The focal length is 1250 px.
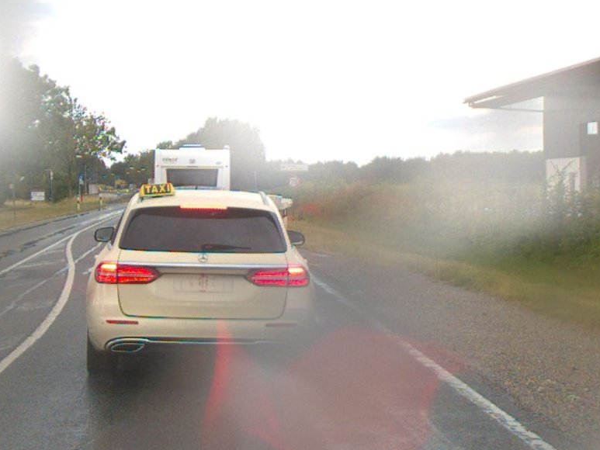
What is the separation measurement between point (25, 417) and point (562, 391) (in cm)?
440

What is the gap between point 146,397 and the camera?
9083 millimetres

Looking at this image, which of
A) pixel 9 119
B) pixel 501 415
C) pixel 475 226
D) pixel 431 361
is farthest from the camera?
pixel 9 119

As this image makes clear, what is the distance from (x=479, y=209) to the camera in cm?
3507

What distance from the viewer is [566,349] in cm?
1298

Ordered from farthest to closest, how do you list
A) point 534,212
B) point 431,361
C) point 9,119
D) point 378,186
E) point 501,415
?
point 9,119, point 378,186, point 534,212, point 431,361, point 501,415

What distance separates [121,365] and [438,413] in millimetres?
2281

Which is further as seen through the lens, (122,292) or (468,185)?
(468,185)

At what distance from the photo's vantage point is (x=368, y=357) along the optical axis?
1147 cm

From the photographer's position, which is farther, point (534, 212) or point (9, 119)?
point (9, 119)

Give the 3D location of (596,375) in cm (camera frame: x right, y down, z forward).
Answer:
(263, 128, 1143)

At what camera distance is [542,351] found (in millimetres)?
12811

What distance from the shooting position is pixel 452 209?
125ft

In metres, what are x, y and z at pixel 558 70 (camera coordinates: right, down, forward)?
(13.17, -7.52, 64.90)

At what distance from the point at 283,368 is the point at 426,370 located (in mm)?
1902

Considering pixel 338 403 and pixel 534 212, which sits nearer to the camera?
pixel 338 403

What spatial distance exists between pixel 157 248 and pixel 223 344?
0.83 meters

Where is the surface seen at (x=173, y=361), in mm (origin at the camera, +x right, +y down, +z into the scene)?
(-927, 946, 9140)

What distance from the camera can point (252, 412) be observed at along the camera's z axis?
29.8ft

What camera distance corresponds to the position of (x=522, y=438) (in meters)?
7.84

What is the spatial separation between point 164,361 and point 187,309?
393 millimetres

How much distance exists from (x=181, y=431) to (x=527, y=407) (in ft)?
8.29

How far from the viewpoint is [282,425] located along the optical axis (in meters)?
8.44
